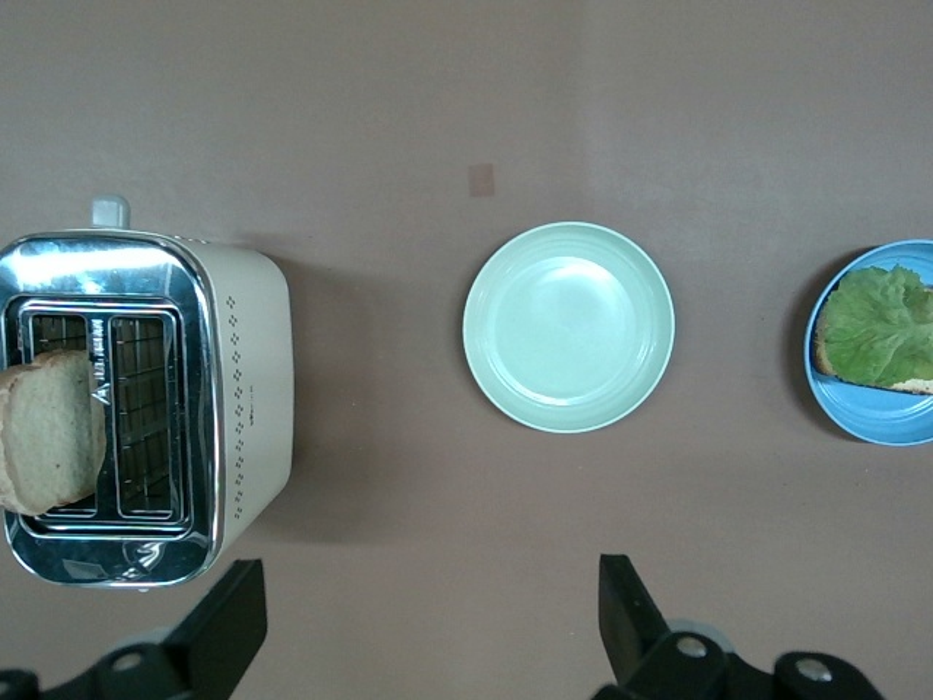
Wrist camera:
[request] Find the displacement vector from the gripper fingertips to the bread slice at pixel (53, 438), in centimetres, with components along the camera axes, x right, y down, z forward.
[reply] (-26.3, -0.9, 20.1)
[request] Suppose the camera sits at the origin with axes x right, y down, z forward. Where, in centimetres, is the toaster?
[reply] (-19.3, -2.4, 37.2)
